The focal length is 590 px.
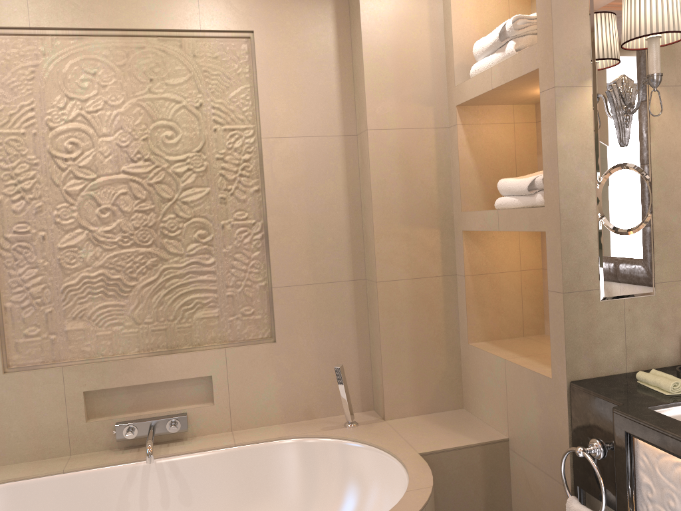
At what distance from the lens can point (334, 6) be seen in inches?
100

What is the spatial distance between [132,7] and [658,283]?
220 centimetres

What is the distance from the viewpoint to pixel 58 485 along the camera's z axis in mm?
2206

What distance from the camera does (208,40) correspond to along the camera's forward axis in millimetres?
2453

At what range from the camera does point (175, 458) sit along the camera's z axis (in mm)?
2319

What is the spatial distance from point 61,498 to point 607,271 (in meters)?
2.10

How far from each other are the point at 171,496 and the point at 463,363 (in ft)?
4.31

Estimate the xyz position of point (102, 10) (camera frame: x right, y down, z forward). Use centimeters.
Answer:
(-94, -97, 232)

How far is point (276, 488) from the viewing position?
2.36 m

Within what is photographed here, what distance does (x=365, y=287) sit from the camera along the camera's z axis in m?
2.65

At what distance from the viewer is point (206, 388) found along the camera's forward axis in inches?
99.6

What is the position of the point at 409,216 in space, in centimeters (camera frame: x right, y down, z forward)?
(29, -17, 252)

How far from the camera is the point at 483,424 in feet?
7.92

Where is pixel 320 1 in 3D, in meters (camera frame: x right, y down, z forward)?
(-0.08, -1.09, 2.54)

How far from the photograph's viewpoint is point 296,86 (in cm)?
253

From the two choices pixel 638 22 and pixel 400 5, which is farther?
pixel 400 5

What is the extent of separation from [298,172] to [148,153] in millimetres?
623

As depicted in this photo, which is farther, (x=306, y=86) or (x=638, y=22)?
(x=306, y=86)

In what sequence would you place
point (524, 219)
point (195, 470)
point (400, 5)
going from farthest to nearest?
point (400, 5), point (195, 470), point (524, 219)

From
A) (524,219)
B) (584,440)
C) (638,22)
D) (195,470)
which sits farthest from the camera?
(195,470)

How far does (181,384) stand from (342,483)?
786 mm

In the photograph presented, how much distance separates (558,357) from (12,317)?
2.03 m

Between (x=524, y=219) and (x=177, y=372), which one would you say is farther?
(x=177, y=372)
